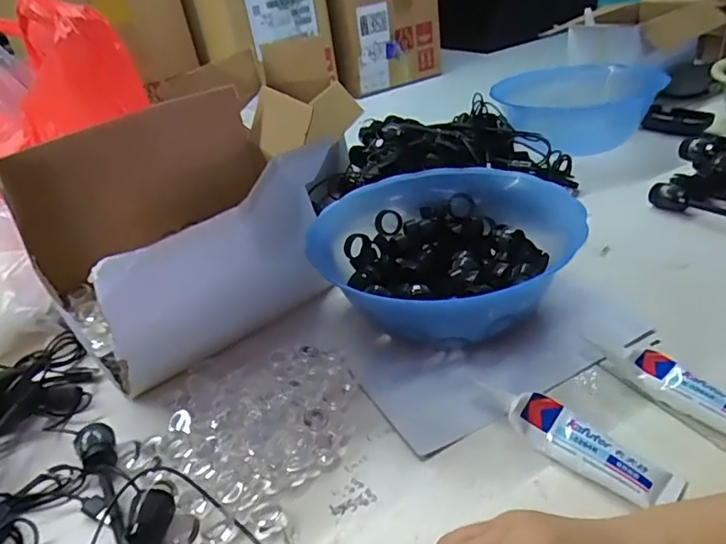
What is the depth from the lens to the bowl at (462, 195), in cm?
51.2
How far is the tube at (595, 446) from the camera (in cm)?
36.3
